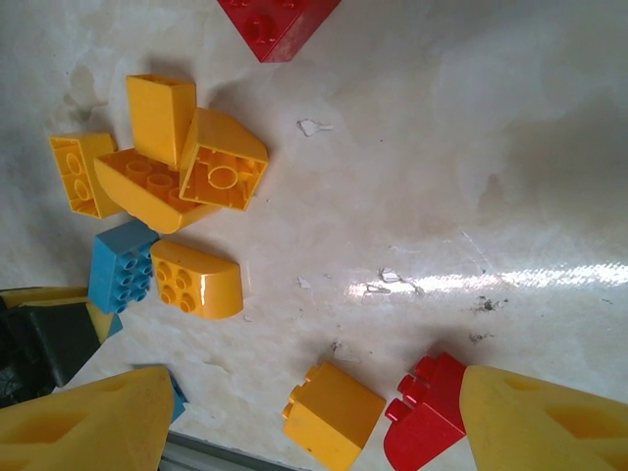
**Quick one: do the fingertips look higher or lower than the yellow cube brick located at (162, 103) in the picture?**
Lower

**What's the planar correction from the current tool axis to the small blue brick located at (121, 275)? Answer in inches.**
Left by 4.7in and down by 2.0in

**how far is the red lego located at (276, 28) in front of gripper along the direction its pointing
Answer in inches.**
3.2in

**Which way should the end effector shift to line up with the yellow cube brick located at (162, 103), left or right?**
Left

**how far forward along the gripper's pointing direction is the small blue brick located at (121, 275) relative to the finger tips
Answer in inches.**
5.3in

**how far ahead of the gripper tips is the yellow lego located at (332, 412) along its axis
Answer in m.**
0.063m

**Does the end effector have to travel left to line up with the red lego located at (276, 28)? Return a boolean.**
True

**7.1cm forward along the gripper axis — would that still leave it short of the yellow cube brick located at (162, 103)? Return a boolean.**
True

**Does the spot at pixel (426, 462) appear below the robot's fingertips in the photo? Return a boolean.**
True

